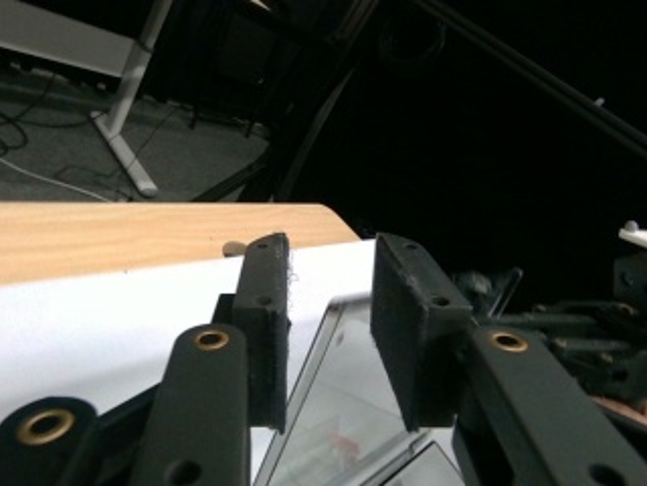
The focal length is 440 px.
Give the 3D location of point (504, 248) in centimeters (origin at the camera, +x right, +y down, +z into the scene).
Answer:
(48.4, 1.4, 121.4)

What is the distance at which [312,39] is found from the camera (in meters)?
2.281

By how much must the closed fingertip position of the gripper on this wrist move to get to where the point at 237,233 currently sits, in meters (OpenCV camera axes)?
(-0.096, -0.017, 0.359)

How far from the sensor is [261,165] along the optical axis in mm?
1558

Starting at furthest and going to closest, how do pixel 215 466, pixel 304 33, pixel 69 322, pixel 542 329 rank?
1. pixel 304 33
2. pixel 542 329
3. pixel 69 322
4. pixel 215 466

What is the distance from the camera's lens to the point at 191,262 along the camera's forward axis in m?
0.357

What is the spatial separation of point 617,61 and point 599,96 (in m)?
0.081

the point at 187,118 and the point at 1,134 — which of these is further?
the point at 187,118

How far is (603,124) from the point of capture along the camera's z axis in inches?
42.83

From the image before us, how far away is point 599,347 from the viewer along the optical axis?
263 millimetres

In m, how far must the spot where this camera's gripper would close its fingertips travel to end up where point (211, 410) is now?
0.063

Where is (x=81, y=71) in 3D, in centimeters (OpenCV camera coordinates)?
(-100.1, -70.8, 174.1)

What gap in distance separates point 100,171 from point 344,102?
0.893 metres

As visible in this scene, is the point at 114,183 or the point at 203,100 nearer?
the point at 114,183

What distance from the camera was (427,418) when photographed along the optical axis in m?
0.082

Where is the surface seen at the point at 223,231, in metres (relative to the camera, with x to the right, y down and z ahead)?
(-0.107, -0.012, 0.459)

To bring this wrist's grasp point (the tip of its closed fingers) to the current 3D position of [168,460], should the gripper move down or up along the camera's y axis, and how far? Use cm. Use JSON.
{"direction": "down", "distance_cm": 1.6}

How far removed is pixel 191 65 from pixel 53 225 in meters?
2.059

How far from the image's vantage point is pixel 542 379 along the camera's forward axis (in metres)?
0.062

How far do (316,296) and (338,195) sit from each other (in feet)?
3.435

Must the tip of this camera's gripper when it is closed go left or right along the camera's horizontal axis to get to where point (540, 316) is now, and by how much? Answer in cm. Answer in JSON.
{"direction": "right", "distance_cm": 14.1}

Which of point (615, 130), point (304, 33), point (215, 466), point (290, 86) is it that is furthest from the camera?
point (290, 86)

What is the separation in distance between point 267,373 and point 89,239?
31.8cm

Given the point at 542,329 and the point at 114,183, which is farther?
the point at 114,183

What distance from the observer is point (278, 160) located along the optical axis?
5.020 feet

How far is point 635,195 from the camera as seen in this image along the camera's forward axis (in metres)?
1.073
